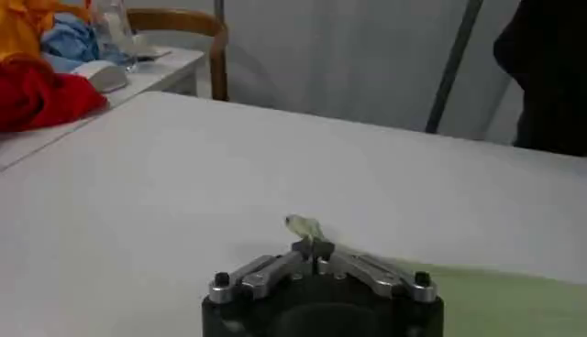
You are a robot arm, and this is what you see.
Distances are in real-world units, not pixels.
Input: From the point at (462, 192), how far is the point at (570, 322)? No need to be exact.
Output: Around 16 cm.
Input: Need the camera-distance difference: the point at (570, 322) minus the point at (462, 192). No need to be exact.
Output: Around -13 cm.
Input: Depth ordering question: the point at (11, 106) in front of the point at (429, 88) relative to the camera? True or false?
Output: True.
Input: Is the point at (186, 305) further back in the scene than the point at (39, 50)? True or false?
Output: False.
